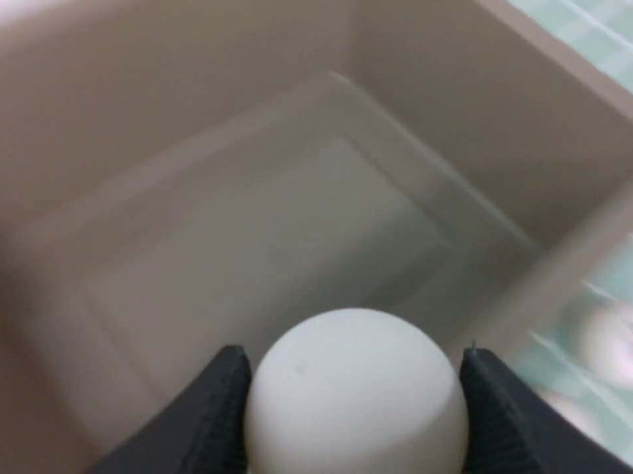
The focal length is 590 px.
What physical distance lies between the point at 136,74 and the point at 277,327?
135 mm

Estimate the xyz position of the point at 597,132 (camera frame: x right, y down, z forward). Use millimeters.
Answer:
(125, -46, 261)

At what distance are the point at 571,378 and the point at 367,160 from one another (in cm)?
16.3

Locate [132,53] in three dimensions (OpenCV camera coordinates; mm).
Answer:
(-81, -82, 271)

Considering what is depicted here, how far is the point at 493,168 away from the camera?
32.1 centimetres

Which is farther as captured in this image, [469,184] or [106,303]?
[469,184]

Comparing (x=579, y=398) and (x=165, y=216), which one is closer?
(x=579, y=398)

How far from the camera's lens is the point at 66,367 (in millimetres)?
270

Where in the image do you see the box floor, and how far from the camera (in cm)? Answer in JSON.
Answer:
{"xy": [288, 217], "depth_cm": 32.6}

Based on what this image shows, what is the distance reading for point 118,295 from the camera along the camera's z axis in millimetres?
291

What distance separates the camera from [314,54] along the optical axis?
353 millimetres

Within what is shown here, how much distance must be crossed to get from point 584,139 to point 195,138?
7.83 inches

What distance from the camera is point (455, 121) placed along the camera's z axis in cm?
32.4

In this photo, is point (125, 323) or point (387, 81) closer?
point (125, 323)

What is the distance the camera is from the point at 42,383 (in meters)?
0.264

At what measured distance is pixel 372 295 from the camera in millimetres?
304

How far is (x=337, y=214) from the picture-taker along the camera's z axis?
1.086ft

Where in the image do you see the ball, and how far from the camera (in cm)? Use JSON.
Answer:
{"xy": [356, 395], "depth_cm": 9.7}

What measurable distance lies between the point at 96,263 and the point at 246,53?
0.131 metres
